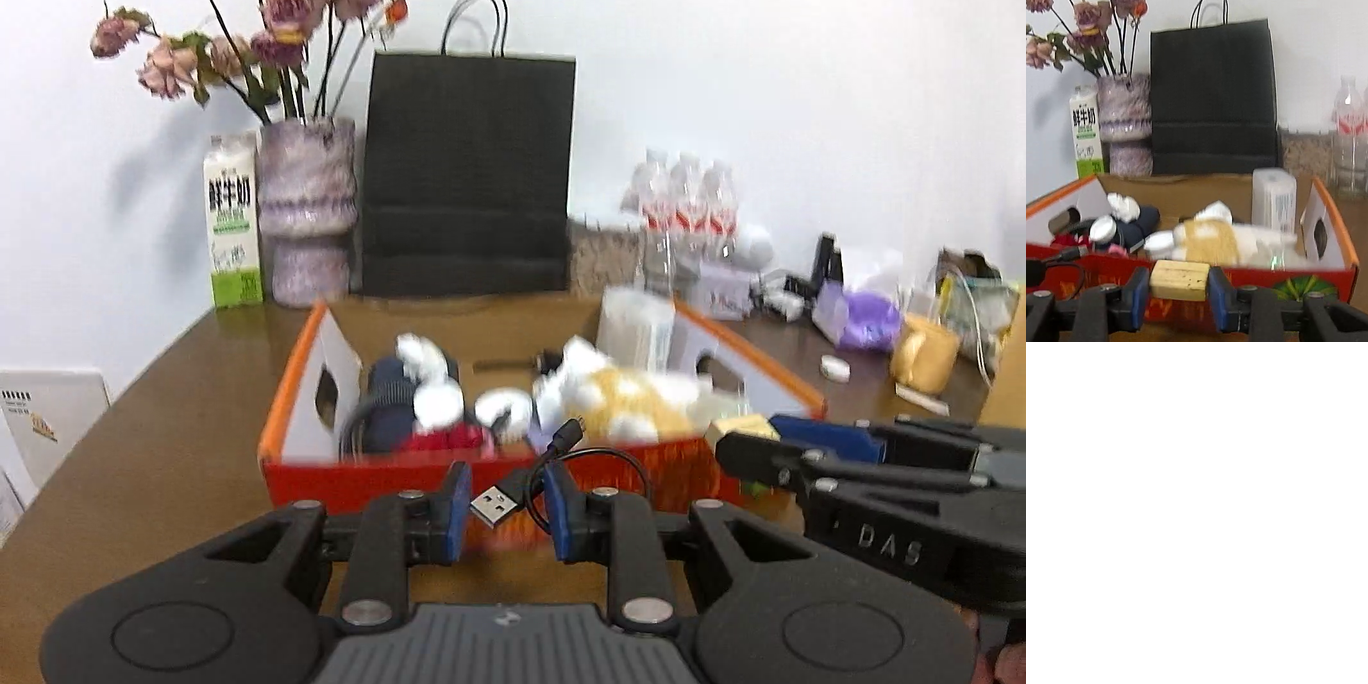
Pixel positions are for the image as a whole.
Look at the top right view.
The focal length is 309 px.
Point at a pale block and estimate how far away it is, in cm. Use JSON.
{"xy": [1181, 280], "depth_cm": 13.1}
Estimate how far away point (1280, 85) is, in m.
0.628
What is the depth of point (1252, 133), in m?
0.572
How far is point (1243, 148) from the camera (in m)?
0.589
